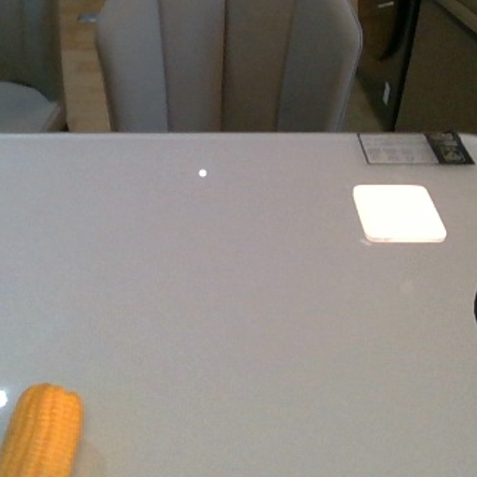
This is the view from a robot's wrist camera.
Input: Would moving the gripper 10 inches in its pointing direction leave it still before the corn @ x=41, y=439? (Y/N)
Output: N
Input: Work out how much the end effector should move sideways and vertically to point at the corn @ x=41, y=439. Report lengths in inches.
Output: left 4.1 inches; down 11.2 inches
